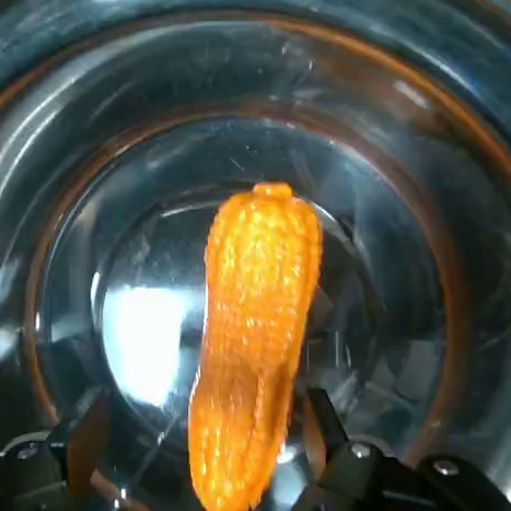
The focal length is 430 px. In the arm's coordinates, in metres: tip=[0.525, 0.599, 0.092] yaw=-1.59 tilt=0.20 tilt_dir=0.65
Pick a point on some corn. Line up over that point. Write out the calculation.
Corn: at (257, 326)
Where the gripper would land: (212, 390)
Offset right in the picture ≈ 0.018 m
Offset up in the picture ≈ 0.025 m
Picture right, in the arm's axes = (cos(yaw), sin(yaw)) = (cos(-1.59), sin(-1.59)) = (-0.019, -1.000)
Picture up, in the arm's axes = (-sin(yaw), cos(yaw)) = (1.000, -0.019)
Move = offset right * picture right + offset up * picture up = 0.018 * (-0.019, -1.000) + 0.025 * (1.000, -0.019) = (0.025, -0.018) m
Target = tip + move = (0.525, 0.599) + (0.025, -0.018) = (0.550, 0.581) m
Distance to move = sqrt(0.025^2 + (-0.018)^2) = 0.031 m
Lined up before moving (within 0.02 m)? 0.031 >= 0.02, so no
